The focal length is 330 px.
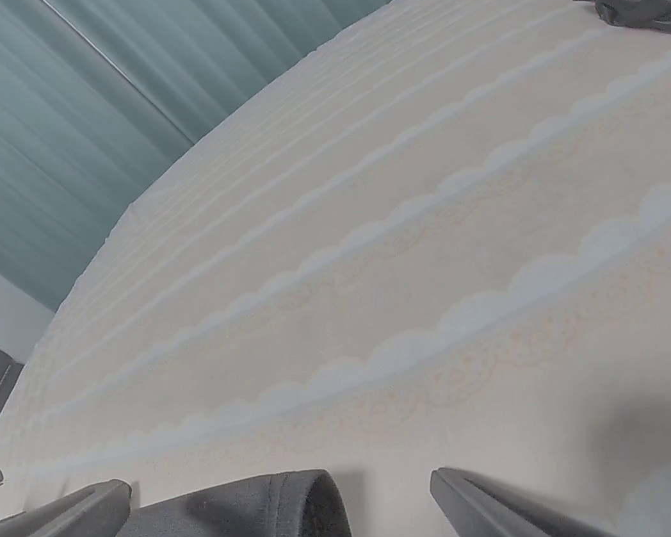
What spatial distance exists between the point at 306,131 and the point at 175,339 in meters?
0.271

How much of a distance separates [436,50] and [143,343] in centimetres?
41.4

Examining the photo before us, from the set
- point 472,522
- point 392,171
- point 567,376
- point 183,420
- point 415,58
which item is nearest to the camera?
point 472,522

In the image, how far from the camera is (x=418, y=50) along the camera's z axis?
36.2 cm

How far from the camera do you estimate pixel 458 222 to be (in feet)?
0.495

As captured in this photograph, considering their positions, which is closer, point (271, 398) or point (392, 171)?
point (271, 398)

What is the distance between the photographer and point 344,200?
21.7cm

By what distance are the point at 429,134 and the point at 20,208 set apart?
82.98 inches

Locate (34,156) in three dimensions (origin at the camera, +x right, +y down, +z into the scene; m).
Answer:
(-1.437, -0.623, 1.201)

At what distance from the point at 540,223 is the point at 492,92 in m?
0.135

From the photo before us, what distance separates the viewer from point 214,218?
0.351 m

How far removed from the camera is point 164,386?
0.188 metres

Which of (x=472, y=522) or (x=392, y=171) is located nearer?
(x=472, y=522)

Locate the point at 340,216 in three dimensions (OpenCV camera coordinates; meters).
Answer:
(0.004, -0.032, 0.207)

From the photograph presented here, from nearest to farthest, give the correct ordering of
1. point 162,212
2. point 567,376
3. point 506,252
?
point 567,376 → point 506,252 → point 162,212

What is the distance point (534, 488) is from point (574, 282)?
0.218 ft

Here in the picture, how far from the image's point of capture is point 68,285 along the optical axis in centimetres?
169.8

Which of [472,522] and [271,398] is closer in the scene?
[472,522]

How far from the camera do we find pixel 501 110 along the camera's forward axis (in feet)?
0.630

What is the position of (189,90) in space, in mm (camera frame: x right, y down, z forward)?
(-576, -769, 1238)

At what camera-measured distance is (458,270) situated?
0.132 meters

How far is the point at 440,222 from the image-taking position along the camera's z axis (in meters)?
0.157

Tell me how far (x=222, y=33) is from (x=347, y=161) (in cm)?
129.0
